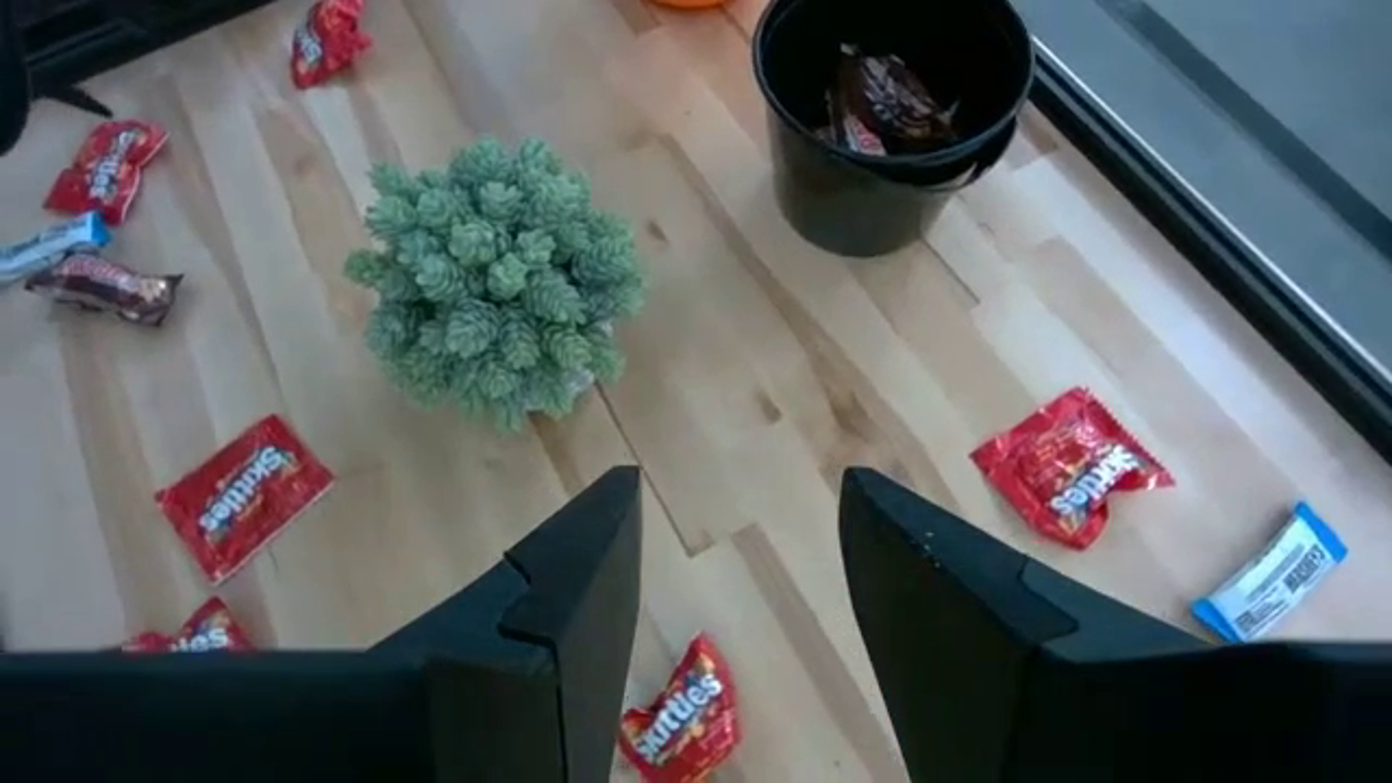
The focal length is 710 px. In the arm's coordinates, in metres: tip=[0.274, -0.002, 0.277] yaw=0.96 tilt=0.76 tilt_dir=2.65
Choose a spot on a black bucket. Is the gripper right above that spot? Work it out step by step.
Black bucket: at (858, 199)
Spot straight below the gripper: (776, 631)
Gap right in the picture ≈ 0.054 m
Gap up in the picture ≈ 0.216 m
Picture right, in the arm's axes = (cos(yaw), sin(yaw)) = (cos(0.96), sin(0.96)) = (0.574, 0.819)
Picture up, in the arm's axes = (-sin(yaw), cos(yaw)) = (-0.819, 0.574)
Move = gap right × picture right + gap up × picture up = 0.054 × (0.574, 0.819) + 0.216 × (-0.819, 0.574) = (-0.146, 0.168) m
New position = tip + move = (0.274, -0.002) + (-0.146, 0.168) = (0.128, 0.166) m
Distance to move = √((-0.146)² + 0.168²) = 0.223 m
Lined up (within 0.02 m)? 0.223 ≥ 0.02, so no
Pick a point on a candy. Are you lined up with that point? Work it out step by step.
Candy: at (1071, 457)
Spot straight below the gripper: (776, 631)
Gap right in the picture ≈ 0.166 m
Gap up in the picture ≈ 0.089 m
Picture right, in the arm's axes = (cos(yaw), sin(yaw)) = (cos(0.96), sin(0.96)) = (0.574, 0.819)
Picture up, in the arm's axes = (-sin(yaw), cos(yaw)) = (-0.819, 0.574)
Move = gap right × picture right + gap up × picture up = 0.166 × (0.574, 0.819) + 0.089 × (-0.819, 0.574) = (0.022, 0.187) m
New position = tip + move = (0.274, -0.002) + (0.022, 0.187) = (0.296, 0.185) m
Distance to move = √(0.022² + 0.187²) = 0.188 m
Lined up (within 0.02 m)? 0.188 ≥ 0.02, so no
